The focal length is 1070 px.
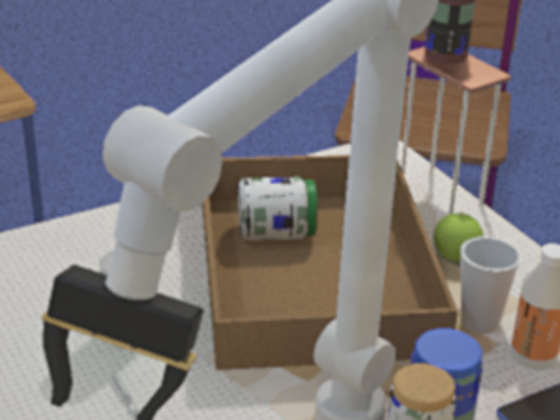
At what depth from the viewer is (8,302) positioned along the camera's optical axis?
4.701 ft

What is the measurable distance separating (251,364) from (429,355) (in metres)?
0.24

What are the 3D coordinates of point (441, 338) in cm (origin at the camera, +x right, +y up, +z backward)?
(18.6, -14.8, -122.8)

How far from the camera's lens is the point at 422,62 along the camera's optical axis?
5.200 ft

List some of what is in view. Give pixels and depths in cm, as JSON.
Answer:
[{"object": "bottle", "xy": [542, 312], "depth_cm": 129.3}, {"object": "cup", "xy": [486, 284], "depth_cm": 134.6}]

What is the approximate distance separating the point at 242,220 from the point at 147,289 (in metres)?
0.67

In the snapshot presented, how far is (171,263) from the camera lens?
4.983ft

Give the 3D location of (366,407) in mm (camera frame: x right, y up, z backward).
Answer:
(99, -227, -1223)

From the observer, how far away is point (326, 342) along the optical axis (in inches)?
46.97

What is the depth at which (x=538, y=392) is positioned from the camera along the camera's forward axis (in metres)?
1.29

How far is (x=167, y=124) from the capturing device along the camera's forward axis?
2.694 ft

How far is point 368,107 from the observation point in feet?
3.35

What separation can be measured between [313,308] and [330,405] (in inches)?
8.97

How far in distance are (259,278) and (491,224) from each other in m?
0.39

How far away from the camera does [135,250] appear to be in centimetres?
84.1
